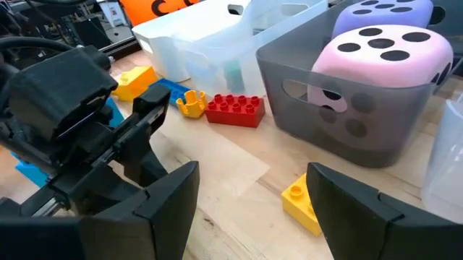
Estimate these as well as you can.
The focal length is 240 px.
(1) A crop window starts centred on the image; to move it farther from the pink die @ [388, 56], should it slide left or right?
A. right
B. left
Solution: B.
(2) In a depth visualization where nearer surfaces are drawn brighter, which would appear brighter, the pink die @ [388, 56] or the red block @ [232, 110]?
A. the pink die
B. the red block
Solution: A.
(3) Suppose someone rolled the yellow block @ [137, 79] directly at the red block @ [232, 110]. Would it head toward the left or right of the photo?
A. left
B. right
Solution: B.
(4) If we keep only the pixel columns to the right of the pink die @ [388, 56]'s center, is the yellow block @ [137, 79]'s center kept?
A. yes
B. no
Solution: B.
